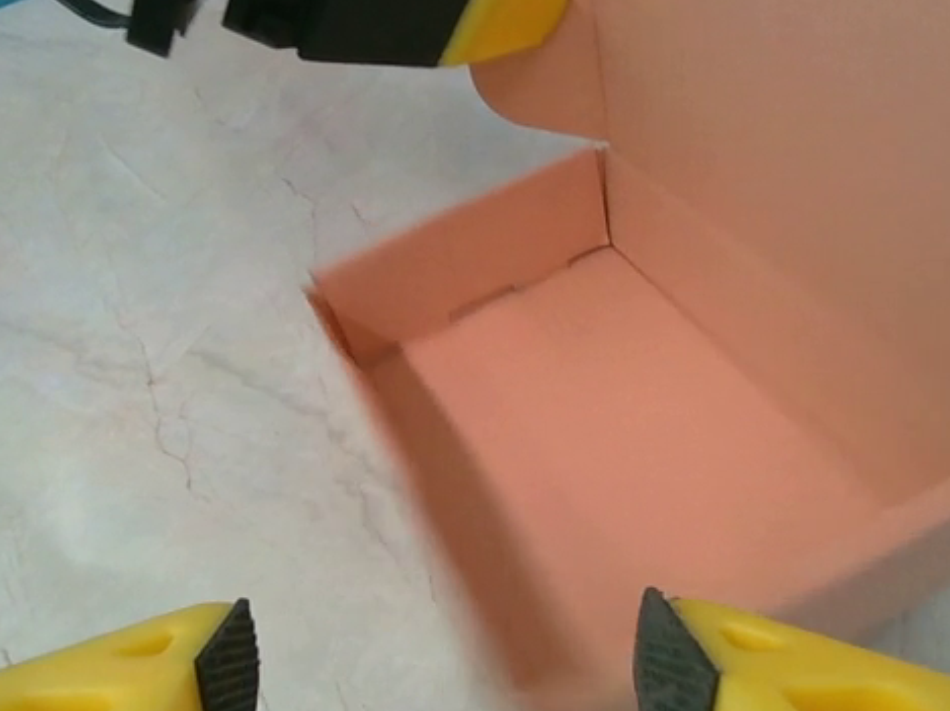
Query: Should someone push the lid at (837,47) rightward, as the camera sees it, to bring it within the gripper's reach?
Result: No.
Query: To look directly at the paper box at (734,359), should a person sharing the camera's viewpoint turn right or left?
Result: Right.
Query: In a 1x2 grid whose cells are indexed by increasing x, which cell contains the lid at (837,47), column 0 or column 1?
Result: Column 1.
